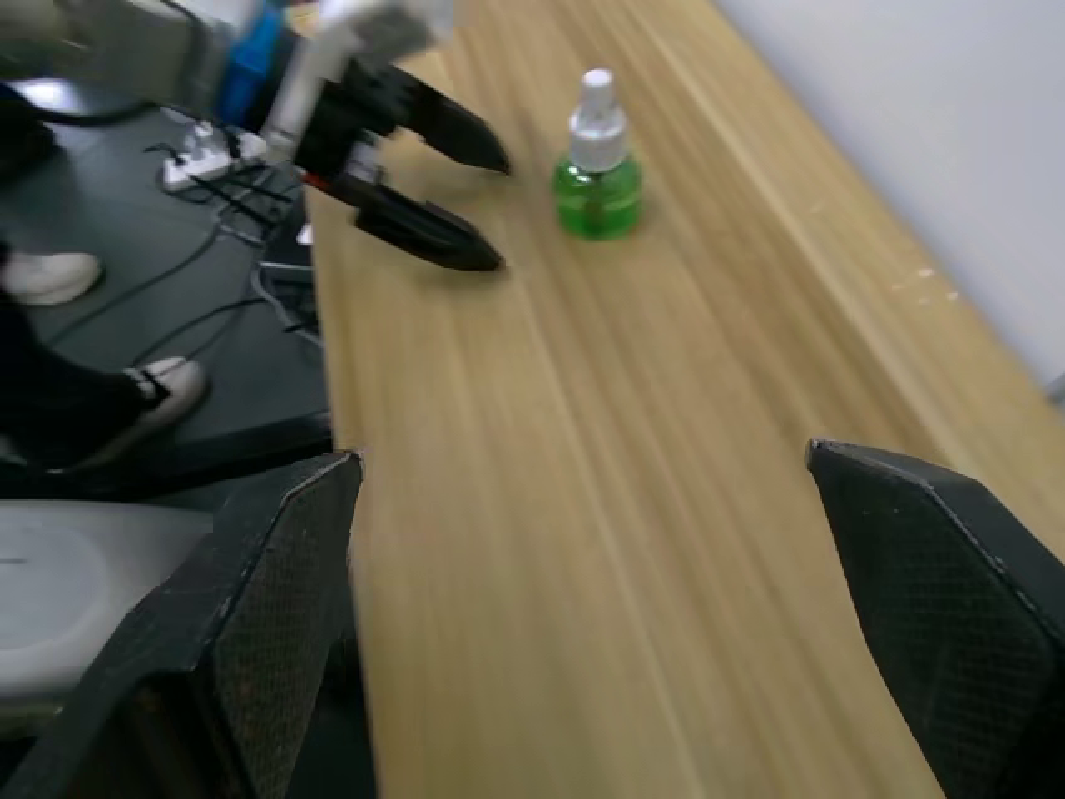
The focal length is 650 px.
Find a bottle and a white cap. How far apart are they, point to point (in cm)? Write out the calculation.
Bottle: pixel (596, 178), depth ≈ 34.2 cm
White cap: pixel (596, 124), depth ≈ 32.4 cm
Offset in the image plane ≈ 2.2 cm
Depth offset = 34.2 − 32.4 = 1.8 cm
Straight-line distance = √(offset in the image plane² + depth offset²) = √(2.2² + 1.8²) = 2.8 cm
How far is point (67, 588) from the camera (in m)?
0.33
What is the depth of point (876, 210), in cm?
35.7
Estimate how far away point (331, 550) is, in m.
0.09
